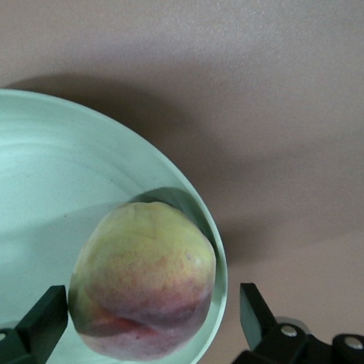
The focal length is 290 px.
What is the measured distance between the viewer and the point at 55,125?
14.9cm

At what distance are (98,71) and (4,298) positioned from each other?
6.51 inches

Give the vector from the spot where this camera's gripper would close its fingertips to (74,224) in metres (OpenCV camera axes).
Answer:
(-0.050, -0.034, 0.014)

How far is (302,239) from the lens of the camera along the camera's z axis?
187mm

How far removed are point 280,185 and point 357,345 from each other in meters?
0.094

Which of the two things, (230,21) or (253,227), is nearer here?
(230,21)

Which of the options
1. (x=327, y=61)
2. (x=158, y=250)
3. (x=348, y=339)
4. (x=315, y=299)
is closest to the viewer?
(x=348, y=339)

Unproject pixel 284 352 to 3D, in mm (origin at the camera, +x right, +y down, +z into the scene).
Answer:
(33, 55, 94)

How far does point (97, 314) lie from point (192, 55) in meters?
0.131

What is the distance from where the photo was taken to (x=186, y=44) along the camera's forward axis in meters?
0.146

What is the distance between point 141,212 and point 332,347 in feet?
0.302

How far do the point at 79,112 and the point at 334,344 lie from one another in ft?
0.458

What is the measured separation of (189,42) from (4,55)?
0.095m

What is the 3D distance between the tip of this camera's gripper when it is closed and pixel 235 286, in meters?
0.065

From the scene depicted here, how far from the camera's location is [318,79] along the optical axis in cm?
15.3

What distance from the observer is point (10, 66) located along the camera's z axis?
0.487 feet

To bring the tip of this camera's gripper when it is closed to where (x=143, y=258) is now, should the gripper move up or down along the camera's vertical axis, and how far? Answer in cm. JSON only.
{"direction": "up", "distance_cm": 2.7}

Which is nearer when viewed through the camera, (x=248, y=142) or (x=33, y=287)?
(x=248, y=142)

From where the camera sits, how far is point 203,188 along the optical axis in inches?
6.85

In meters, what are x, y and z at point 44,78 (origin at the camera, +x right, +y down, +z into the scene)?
(-0.072, -0.054, 0.151)

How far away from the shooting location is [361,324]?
0.700 ft

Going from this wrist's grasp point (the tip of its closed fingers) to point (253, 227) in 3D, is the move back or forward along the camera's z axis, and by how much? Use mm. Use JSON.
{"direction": "forward", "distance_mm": 20}

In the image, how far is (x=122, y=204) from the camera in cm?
17.2

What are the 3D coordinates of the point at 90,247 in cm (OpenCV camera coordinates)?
(-4.3, 3.1, 13.6)

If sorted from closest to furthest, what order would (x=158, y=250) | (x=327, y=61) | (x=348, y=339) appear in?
(x=348, y=339) < (x=158, y=250) < (x=327, y=61)

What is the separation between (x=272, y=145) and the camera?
0.165 m

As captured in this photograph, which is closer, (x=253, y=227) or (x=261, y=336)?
(x=261, y=336)
